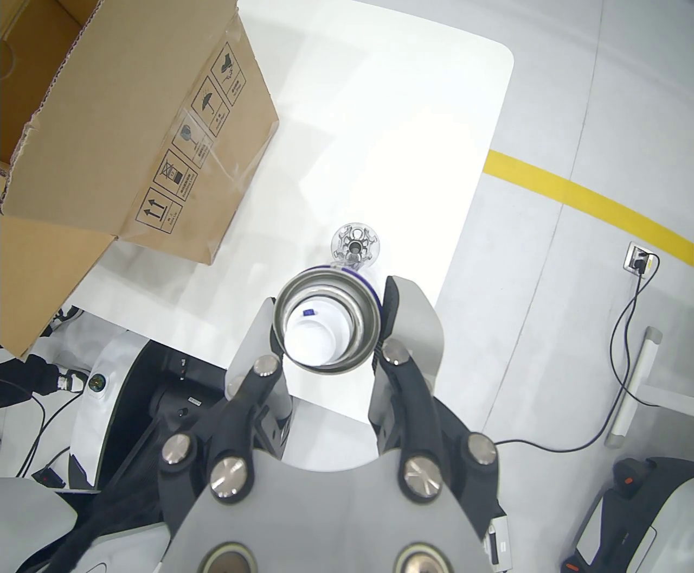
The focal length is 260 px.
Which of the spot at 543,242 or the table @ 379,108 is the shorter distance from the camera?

The table @ 379,108.

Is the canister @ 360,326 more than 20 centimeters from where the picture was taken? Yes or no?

No.

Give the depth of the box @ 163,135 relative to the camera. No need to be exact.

Approx. 22 centimeters.

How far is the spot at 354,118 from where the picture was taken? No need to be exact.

Approx. 38 centimeters.

